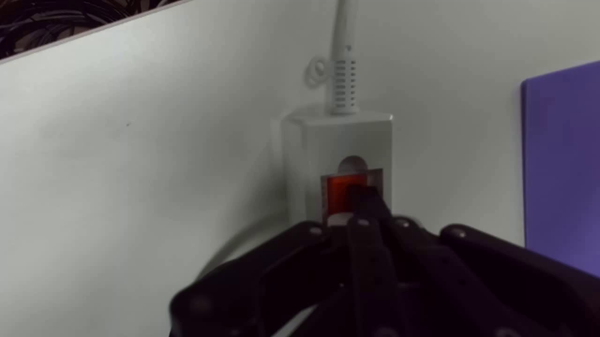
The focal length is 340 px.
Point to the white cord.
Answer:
(344, 84)

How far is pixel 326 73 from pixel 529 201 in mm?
186

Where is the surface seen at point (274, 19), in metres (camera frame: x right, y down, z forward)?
(-0.014, -0.079, 0.180)

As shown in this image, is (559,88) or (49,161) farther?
(559,88)

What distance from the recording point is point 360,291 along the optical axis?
8.3 cm

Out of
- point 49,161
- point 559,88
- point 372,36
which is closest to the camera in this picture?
point 49,161

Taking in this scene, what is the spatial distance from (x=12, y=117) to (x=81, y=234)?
0.204 ft

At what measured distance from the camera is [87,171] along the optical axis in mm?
168

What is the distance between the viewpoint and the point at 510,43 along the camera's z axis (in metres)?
0.23

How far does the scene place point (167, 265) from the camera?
188 mm

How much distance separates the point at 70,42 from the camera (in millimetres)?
156

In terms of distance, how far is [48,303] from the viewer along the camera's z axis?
0.573 ft

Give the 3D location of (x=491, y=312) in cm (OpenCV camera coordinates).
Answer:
(4.2, 3.1, 7.5)

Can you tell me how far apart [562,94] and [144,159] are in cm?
28.0

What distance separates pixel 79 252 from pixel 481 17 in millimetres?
267

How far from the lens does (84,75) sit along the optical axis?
16.0cm

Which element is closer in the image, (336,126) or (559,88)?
(336,126)

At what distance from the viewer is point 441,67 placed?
0.21 m
